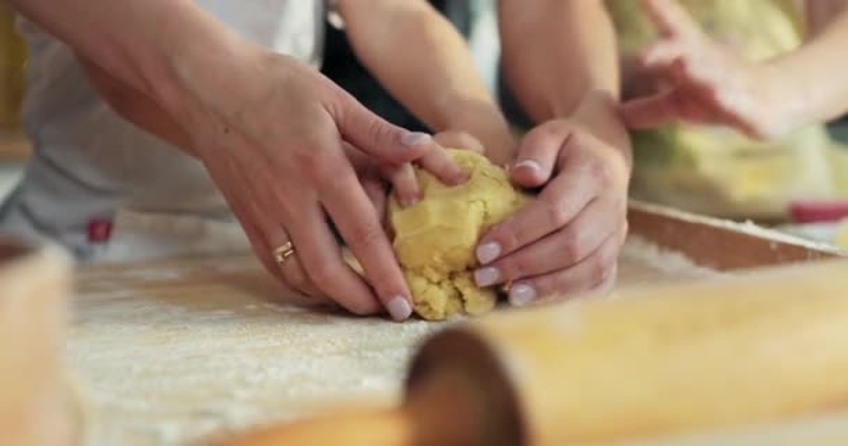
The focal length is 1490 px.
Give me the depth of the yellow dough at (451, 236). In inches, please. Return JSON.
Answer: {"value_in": 34.1}
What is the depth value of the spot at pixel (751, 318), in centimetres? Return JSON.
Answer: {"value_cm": 58.0}
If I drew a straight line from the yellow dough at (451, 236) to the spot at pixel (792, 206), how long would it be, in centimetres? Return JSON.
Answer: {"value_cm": 49.1}
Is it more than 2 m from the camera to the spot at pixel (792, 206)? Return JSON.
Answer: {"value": false}
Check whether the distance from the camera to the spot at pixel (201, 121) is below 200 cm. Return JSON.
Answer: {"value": true}
